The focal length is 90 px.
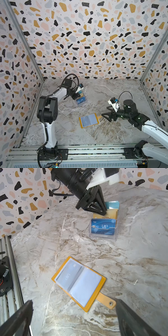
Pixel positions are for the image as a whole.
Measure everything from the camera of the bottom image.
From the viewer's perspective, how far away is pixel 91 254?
13.77 inches

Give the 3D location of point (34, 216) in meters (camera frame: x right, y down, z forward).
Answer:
(-0.354, -0.240, 0.637)

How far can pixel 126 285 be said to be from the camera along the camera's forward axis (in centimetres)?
27.2

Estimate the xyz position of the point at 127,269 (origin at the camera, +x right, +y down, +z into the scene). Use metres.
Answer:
(0.128, 0.049, 0.294)

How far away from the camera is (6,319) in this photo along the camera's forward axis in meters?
0.288

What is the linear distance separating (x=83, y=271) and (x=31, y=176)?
0.605m

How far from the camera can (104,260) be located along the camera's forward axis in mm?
326

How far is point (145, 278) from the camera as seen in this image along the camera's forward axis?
0.272m

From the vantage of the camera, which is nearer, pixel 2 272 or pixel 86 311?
pixel 86 311

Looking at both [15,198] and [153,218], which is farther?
[15,198]

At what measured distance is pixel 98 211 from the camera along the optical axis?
0.344 m

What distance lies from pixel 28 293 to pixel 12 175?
0.582 m

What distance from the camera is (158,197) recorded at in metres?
0.427

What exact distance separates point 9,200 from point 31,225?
17.5 cm

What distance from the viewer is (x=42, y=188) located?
585mm

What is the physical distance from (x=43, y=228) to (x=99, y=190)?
0.359 meters

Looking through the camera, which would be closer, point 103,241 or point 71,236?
point 103,241

